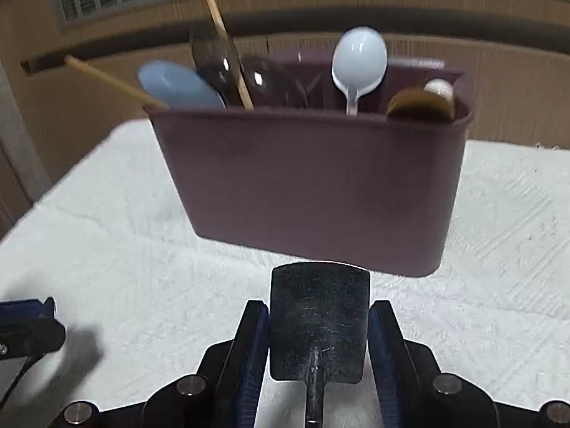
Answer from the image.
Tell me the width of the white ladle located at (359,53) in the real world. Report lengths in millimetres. 32 millimetres
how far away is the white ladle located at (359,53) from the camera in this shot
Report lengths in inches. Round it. 8 inches
